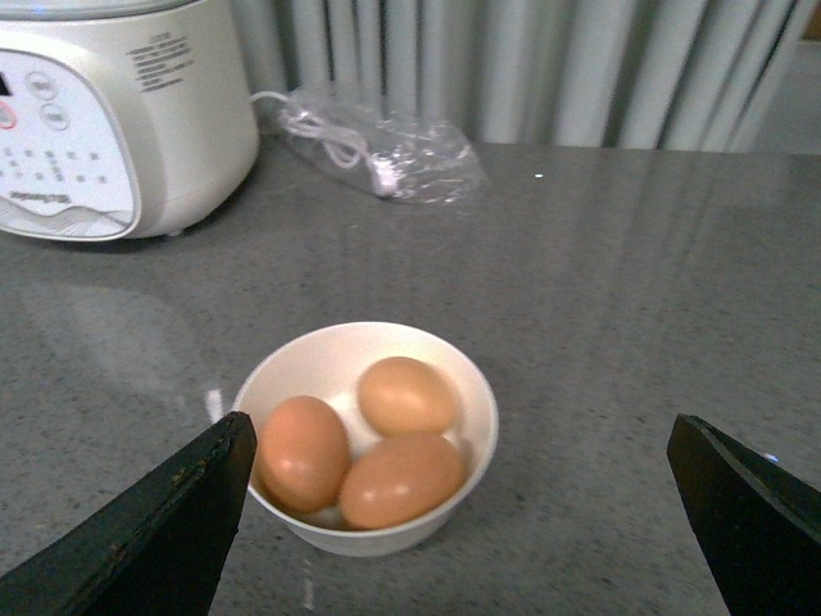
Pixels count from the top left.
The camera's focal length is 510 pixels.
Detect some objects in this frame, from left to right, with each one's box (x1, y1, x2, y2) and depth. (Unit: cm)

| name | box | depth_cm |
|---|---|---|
| white rice cooker | [0, 0, 258, 241] | 32.4 |
| white bowl | [232, 322, 498, 557] | 27.1 |
| white cable | [250, 91, 396, 196] | 52.9 |
| brown egg | [257, 395, 350, 513] | 21.9 |
| clear plastic bag | [277, 82, 486, 204] | 48.2 |
| brown egg | [339, 432, 466, 530] | 20.8 |
| brown egg | [357, 357, 458, 436] | 24.5 |

